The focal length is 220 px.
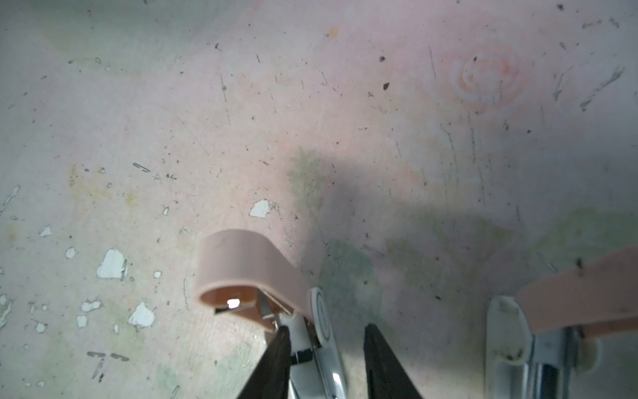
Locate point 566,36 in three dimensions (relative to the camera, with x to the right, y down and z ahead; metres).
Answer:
(0.127, -0.085, 0.118)

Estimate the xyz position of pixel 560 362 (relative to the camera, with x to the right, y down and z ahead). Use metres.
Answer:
(0.101, 0.061, 0.096)

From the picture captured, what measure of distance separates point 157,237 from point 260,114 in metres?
0.09

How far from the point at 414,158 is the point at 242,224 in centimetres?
10.4

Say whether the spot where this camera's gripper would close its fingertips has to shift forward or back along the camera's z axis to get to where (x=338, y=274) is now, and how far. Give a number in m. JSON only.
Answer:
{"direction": "forward", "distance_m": 0.029}

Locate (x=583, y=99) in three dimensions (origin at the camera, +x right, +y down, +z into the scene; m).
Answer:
(0.133, -0.053, 0.115)

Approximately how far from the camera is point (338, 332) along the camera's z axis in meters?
0.12

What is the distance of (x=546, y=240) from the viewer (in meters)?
0.11

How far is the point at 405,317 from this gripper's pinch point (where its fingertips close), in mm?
50

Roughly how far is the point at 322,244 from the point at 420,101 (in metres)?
0.09

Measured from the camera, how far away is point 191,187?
0.14 m

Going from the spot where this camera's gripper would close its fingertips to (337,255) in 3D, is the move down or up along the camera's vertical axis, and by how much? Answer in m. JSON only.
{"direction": "up", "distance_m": 0.026}

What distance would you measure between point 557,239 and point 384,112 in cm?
10.6

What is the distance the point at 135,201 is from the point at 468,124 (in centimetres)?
20.0

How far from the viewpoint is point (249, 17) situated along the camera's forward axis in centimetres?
14.0

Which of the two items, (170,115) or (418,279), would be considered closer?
(418,279)

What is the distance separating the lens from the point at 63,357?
13.9 centimetres

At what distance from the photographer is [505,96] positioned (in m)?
0.12

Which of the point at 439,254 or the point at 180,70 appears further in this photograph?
the point at 180,70

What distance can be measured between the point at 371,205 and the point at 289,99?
0.08 m

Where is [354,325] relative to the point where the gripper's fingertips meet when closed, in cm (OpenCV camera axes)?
(1.7, 0.8, 2.7)

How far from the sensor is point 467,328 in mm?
115

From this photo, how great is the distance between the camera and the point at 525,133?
0.12m

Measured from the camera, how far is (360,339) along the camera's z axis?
120 millimetres

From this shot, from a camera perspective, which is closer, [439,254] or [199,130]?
[439,254]
